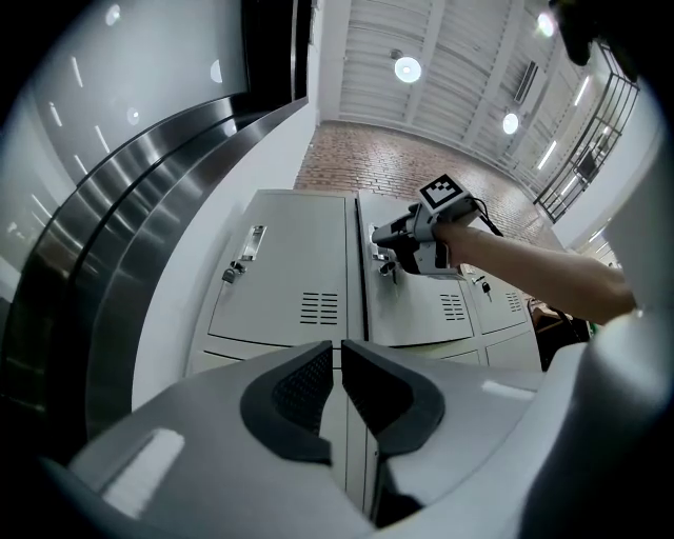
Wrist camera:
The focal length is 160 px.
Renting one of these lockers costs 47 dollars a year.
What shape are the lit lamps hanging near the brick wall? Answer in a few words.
Round
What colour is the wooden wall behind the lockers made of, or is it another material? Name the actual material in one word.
Brick
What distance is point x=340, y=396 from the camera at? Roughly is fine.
21 cm.
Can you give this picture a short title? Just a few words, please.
Hand-held gripper at metal lockers
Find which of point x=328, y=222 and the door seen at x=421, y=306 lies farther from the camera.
Point x=328, y=222.
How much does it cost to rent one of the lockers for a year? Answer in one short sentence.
Renting a locker costs 47 dollars a year.
